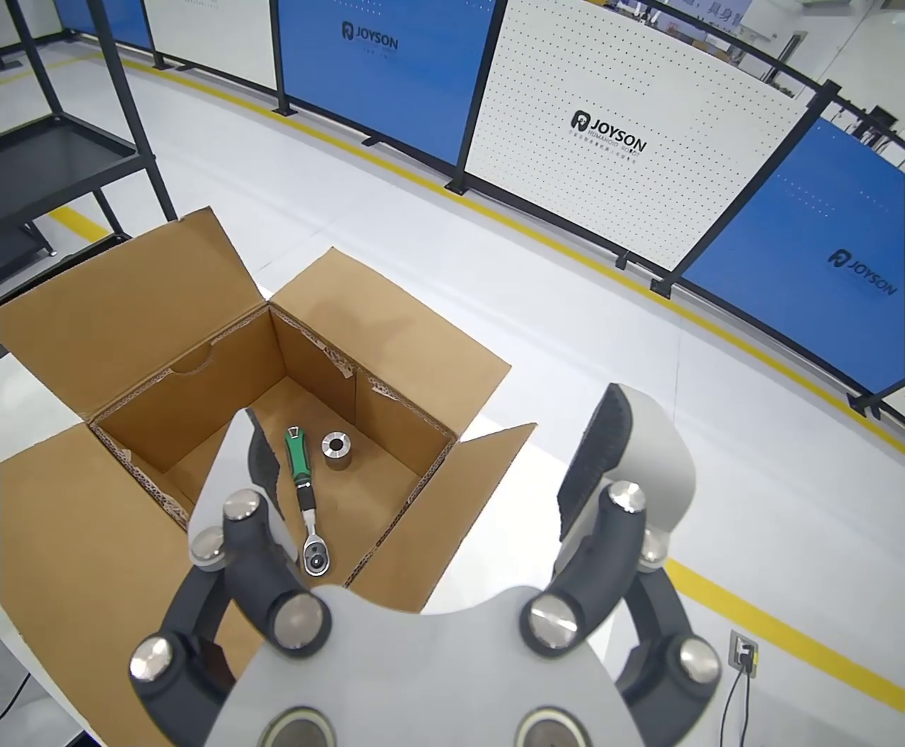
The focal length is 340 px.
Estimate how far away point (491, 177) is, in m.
2.18
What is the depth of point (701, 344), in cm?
186.0
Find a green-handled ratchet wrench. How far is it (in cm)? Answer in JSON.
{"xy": [315, 556], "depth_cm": 42.1}
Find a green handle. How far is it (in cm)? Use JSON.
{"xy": [297, 450], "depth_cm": 47.4}
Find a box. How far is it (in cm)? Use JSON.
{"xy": [158, 335], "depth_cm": 36.0}
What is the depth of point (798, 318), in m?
1.89
